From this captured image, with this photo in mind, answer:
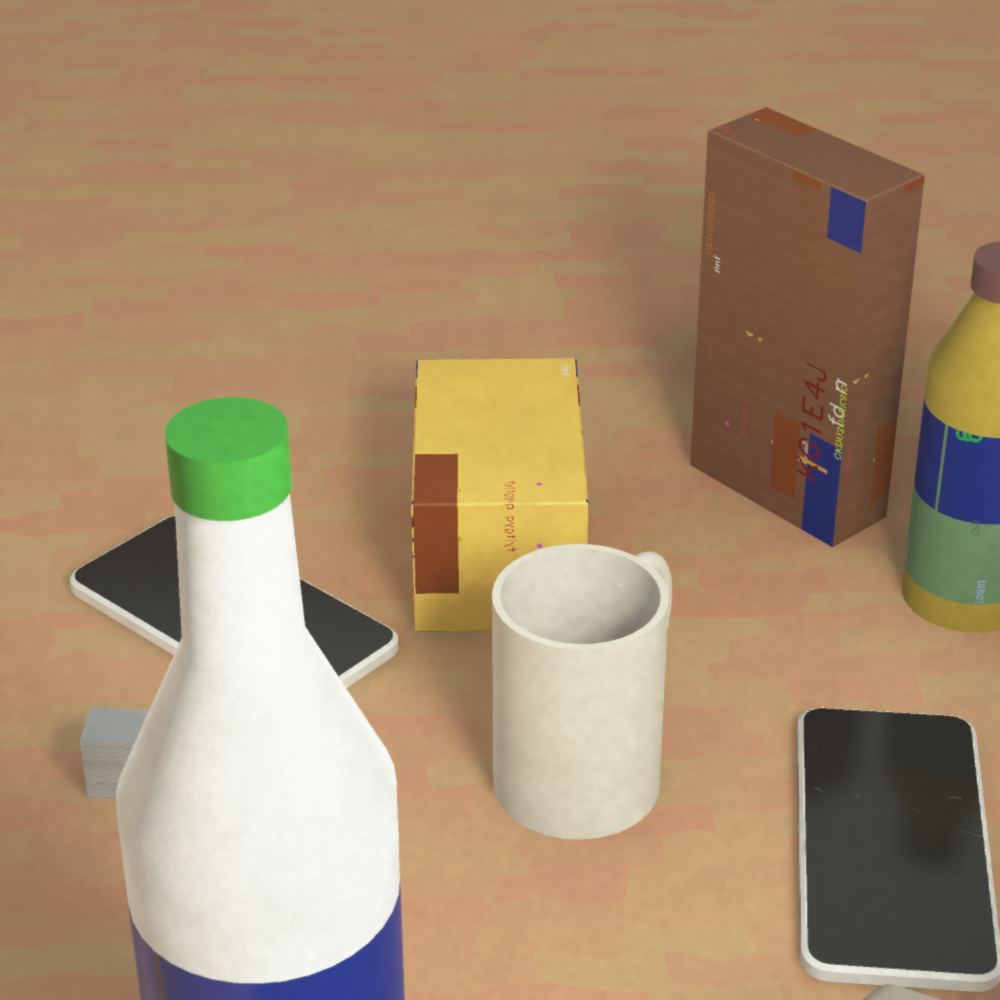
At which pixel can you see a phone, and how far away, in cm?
(894, 852), 85.3 cm

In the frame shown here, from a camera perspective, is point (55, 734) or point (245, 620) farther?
point (55, 734)

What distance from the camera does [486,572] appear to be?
3.155ft

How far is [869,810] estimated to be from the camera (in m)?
0.87

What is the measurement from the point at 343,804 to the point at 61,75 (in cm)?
97.5

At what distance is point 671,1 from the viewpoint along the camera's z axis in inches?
61.82

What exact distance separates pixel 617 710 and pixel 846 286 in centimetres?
23.1

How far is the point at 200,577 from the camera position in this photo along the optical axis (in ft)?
1.84

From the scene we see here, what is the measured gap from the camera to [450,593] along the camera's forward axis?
3.174 feet

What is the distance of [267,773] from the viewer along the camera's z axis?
0.58 meters

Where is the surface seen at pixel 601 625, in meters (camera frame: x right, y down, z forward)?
(0.040, 0.049, 0.890)

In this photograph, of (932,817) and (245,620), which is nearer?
(245,620)

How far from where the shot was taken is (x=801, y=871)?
846mm

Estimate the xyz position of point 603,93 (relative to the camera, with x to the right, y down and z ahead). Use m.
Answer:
(0.066, -0.258, 1.443)

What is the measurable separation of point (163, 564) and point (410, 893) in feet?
0.76

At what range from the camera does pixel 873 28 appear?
5.019ft

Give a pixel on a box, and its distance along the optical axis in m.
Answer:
(491, 478), 0.957 m

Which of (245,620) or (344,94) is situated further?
(344,94)

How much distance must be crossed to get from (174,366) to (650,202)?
0.31 metres
